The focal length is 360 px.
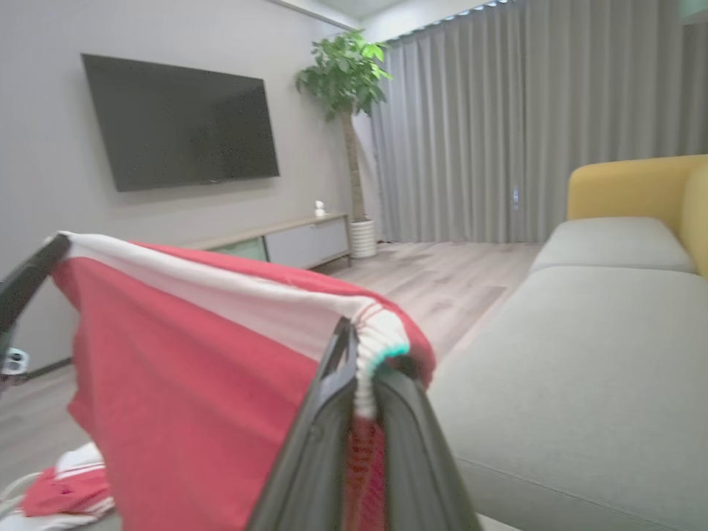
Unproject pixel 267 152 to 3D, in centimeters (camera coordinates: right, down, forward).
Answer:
(-66.5, -86.7, 288.5)

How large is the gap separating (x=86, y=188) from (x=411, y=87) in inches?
118.17

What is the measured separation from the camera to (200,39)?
99.30 inches

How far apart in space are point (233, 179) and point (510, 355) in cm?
237.4

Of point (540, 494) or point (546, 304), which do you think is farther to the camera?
point (546, 304)

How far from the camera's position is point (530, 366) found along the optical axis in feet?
2.29

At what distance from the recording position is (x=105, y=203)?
2103mm

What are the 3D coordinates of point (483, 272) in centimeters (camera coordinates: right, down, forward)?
(94.4, 5.2, 262.6)

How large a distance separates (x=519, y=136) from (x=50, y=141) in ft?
11.05

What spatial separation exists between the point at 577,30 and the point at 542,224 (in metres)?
1.52

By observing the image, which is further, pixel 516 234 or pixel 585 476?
pixel 516 234

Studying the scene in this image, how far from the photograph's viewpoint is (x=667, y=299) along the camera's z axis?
92.0 cm

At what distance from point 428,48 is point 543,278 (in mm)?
3168

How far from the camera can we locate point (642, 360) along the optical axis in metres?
0.66

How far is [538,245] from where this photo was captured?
3221mm

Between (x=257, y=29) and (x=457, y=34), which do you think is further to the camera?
(x=457, y=34)

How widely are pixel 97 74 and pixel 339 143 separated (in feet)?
6.64

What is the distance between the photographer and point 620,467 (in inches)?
17.70

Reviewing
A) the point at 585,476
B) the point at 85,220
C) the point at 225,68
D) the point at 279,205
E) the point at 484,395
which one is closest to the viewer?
the point at 585,476

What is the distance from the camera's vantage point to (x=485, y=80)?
3343 mm

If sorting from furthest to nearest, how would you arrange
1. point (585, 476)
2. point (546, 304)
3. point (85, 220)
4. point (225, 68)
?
1. point (225, 68)
2. point (85, 220)
3. point (546, 304)
4. point (585, 476)

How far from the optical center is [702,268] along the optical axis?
1272mm

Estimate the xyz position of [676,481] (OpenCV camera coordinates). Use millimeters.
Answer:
(413, 275, 415)
